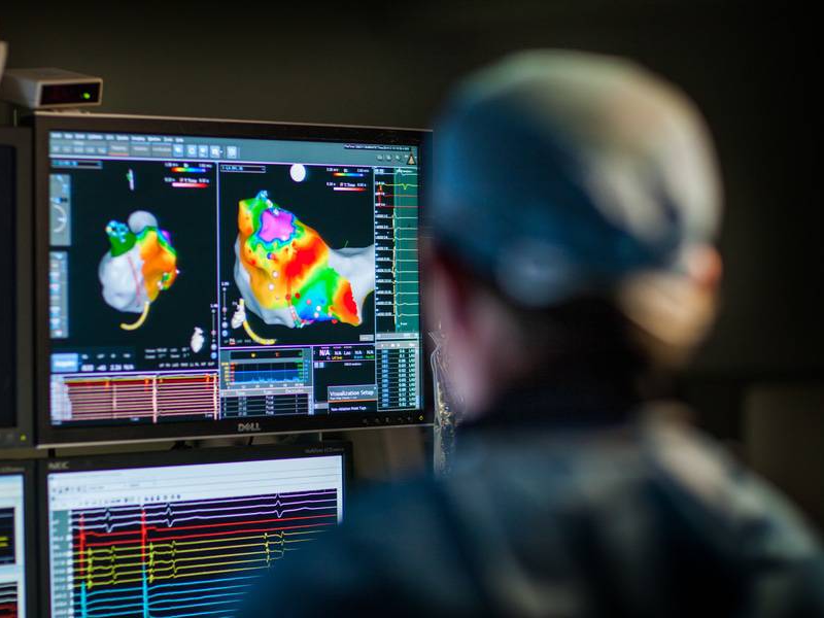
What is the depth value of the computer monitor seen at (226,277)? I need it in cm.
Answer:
216.4 centimeters
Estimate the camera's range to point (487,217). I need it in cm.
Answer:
129.9 centimeters
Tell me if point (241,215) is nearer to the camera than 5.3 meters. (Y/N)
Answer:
Y
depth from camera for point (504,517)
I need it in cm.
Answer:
126.4 centimeters
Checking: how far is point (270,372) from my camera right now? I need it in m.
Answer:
2.185 meters
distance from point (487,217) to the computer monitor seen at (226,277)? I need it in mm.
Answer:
912 millimeters
